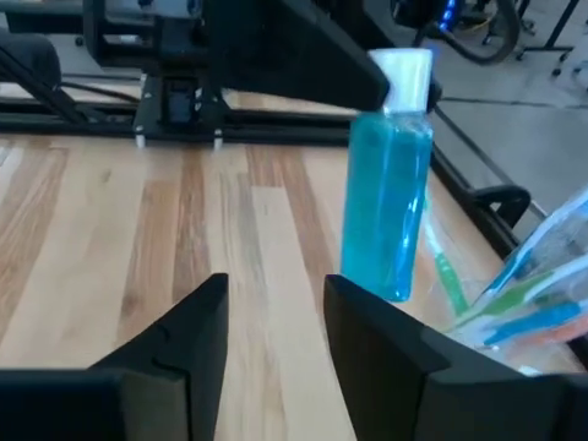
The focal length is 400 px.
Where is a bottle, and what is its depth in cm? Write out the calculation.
Position in the image: (390, 148)
Opposite edges: (349, 168), (427, 177)
Size in pixels = √((427 - 349)² + (177 - 168)²) = 79 px
True size ≈ 2.7 cm
Distance from the camera = focal length · true size / size in pixels = 400 · 2.7 / 79 = 13.7 cm
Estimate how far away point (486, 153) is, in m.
2.434
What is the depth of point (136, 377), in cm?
3.8
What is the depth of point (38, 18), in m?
0.802
